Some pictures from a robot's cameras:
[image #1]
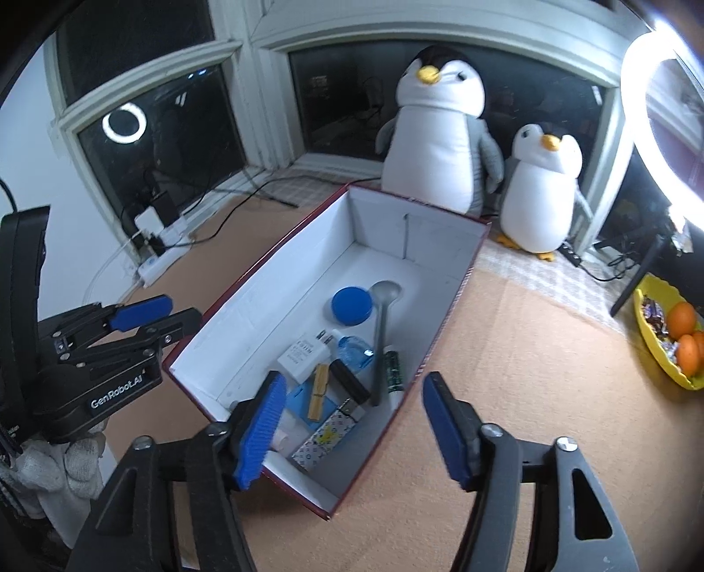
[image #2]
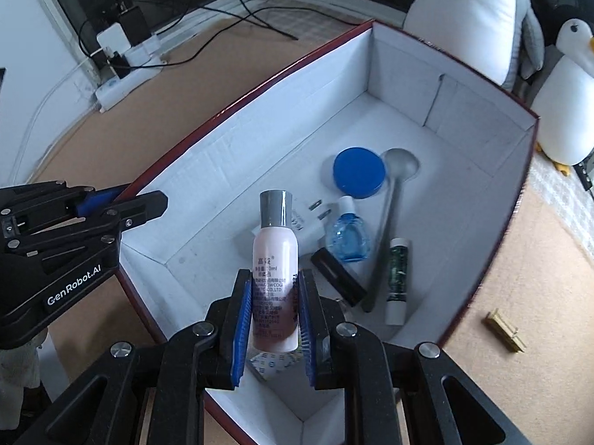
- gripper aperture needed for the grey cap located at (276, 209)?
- I'd put it at 1.4 centimeters.
